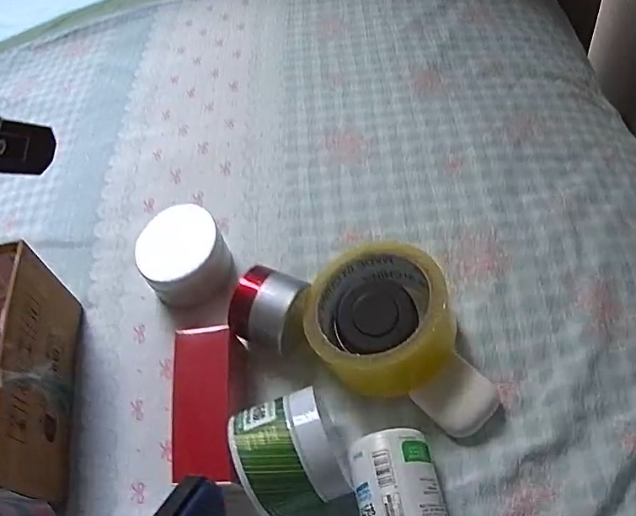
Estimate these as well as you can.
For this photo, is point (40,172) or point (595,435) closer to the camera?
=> Point (40,172), it seems.
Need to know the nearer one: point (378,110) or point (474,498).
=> Point (474,498) is closer.
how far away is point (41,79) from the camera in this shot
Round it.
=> The depth is 24in.
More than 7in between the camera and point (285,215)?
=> yes
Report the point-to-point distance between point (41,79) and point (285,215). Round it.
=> The distance is about 18in.
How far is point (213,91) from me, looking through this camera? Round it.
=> I'd say 20in.
